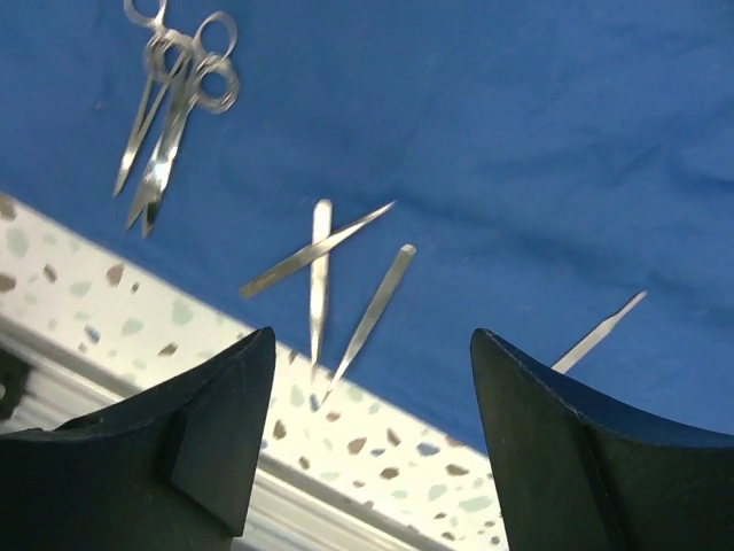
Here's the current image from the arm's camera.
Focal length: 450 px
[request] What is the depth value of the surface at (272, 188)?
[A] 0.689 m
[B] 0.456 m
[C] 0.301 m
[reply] [C] 0.301 m
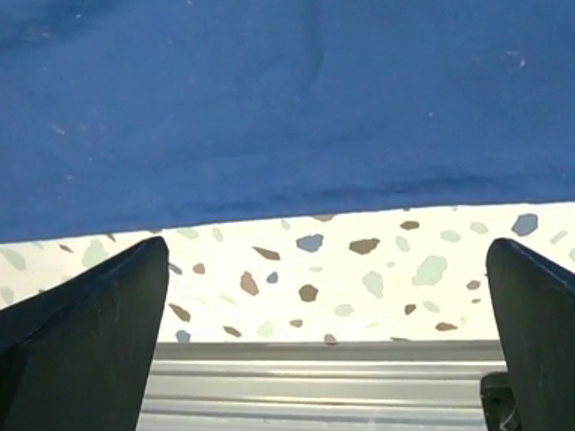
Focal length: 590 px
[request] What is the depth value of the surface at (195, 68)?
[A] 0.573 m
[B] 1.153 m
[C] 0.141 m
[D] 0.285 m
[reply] [D] 0.285 m
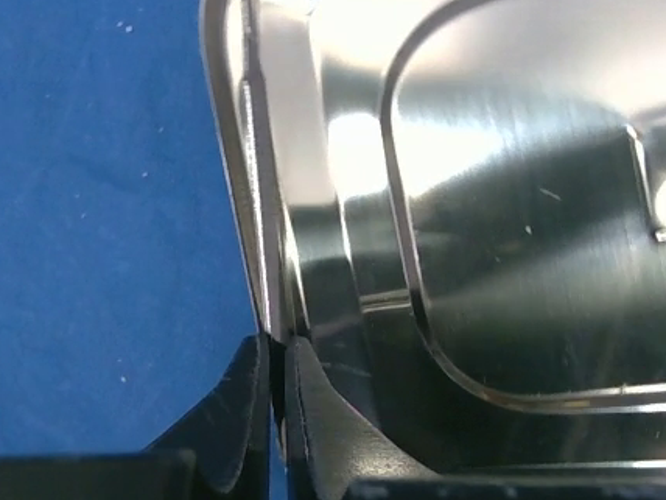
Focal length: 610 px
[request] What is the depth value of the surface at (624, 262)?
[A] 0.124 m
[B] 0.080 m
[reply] [A] 0.124 m
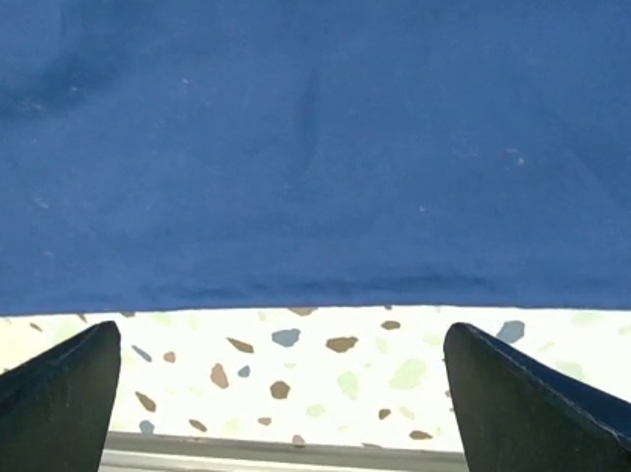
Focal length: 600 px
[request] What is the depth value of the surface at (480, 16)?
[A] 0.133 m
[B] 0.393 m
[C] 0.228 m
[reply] [C] 0.228 m
